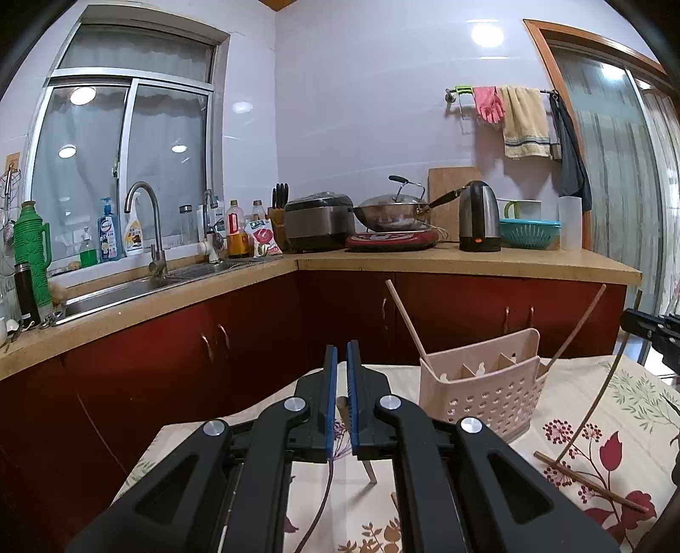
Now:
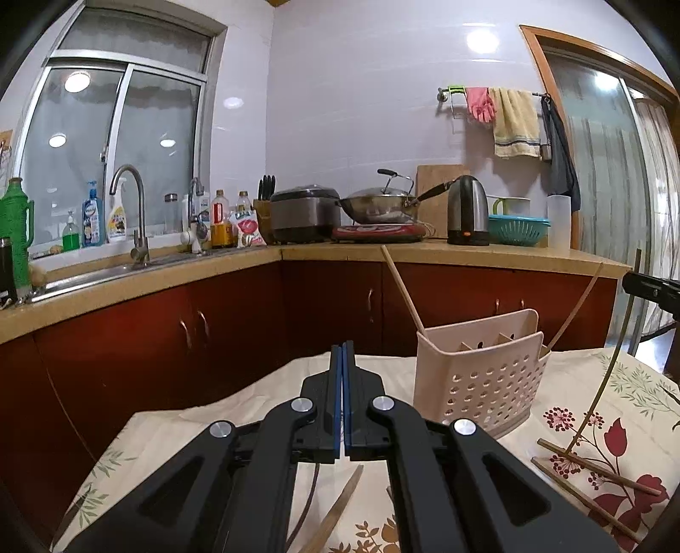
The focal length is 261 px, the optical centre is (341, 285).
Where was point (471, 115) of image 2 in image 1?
[479, 115]
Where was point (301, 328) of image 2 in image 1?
[318, 335]
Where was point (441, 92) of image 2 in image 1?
[449, 92]
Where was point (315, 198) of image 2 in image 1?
[328, 207]
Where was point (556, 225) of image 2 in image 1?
[568, 226]
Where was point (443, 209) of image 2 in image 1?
[454, 214]
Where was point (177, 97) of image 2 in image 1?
[185, 106]
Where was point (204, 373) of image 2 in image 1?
[226, 383]
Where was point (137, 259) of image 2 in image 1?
[156, 272]
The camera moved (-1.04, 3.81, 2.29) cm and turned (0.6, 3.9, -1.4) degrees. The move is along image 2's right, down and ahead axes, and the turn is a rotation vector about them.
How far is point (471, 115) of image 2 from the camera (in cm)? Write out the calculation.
Match in image 1: (479, 115)
Lens distortion: too large to triangulate
Estimated depth ≈ 84.0 cm
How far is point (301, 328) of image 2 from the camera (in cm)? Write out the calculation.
Match in image 1: (318, 335)
Lens distortion: small
With the camera's turn undone = (318, 335) rotated by (-0.6, -3.9, 1.4) degrees = (299, 337)
Parallax in y = 337 - 328 = 9 px, too small to triangulate
Estimated depth ≈ 91.8 cm
